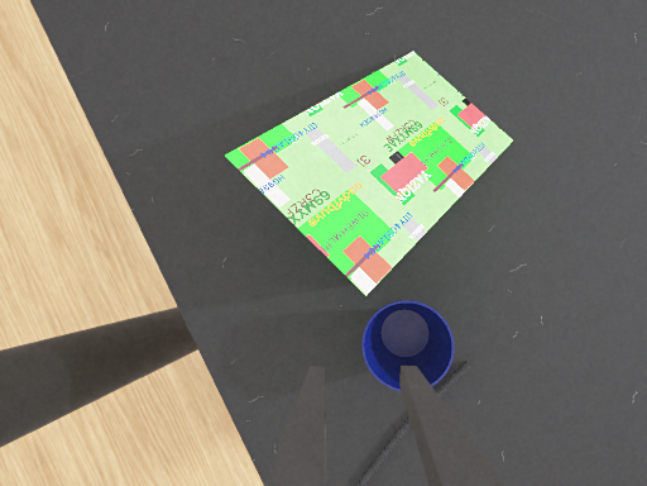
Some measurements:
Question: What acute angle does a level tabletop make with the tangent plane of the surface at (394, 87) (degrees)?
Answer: 42 deg

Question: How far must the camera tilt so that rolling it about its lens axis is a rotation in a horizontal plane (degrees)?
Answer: 8 deg

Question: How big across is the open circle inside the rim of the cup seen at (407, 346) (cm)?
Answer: 5.8 centimeters

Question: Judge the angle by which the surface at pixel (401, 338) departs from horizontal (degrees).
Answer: 0 deg

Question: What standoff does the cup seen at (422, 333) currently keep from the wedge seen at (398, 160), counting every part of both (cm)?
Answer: 1.6 centimeters

